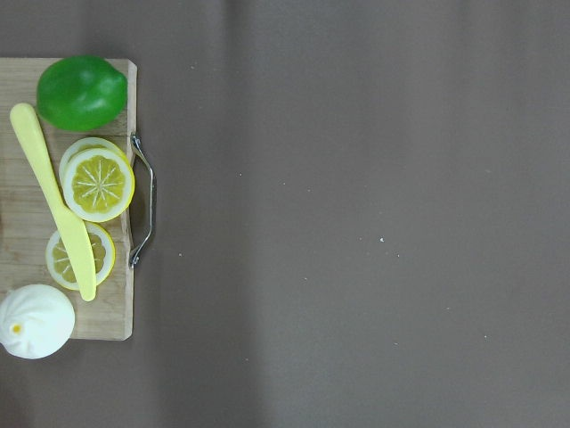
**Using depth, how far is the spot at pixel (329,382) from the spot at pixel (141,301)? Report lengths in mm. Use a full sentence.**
The estimated distance from the spot at pixel (141,301) to the spot at pixel (329,382) is 181 millimeters.

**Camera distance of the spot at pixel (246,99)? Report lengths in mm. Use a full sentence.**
From the viewpoint of this photo, the spot at pixel (246,99) is 359 millimeters away.

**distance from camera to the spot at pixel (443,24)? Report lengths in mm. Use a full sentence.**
Looking through the camera, the spot at pixel (443,24) is about 353 millimeters away.

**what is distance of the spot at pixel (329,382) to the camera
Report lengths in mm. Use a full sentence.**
From where the picture was taken, the spot at pixel (329,382) is about 364 millimeters away.

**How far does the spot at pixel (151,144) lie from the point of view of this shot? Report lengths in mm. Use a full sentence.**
As far as I can tell, the spot at pixel (151,144) is 362 millimeters from the camera.

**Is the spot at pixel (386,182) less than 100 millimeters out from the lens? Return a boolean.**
false

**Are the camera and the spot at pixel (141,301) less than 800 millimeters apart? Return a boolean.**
true

